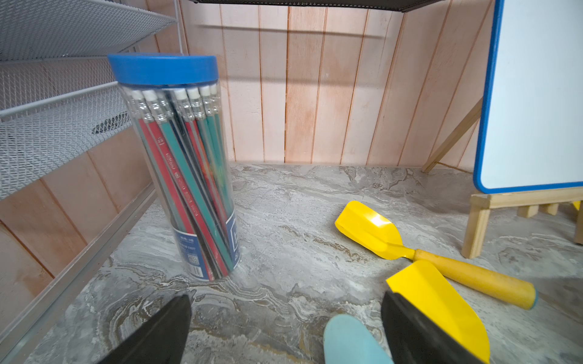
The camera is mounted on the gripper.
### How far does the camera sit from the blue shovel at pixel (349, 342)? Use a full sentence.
The blue shovel at pixel (349, 342) lies at roughly 172mm from the camera.

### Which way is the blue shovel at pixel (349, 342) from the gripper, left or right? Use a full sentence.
The lateral correction needed for the blue shovel at pixel (349, 342) is to the right.

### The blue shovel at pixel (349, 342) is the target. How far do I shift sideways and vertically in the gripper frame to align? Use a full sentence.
To line the gripper up with the blue shovel at pixel (349, 342) in its own frame, it should move 54mm right and 99mm down.

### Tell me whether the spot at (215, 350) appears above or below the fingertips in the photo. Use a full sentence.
In the photo, the spot at (215, 350) is below the fingertips.

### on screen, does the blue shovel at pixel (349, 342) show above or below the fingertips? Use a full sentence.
In the image, the blue shovel at pixel (349, 342) is below the fingertips.

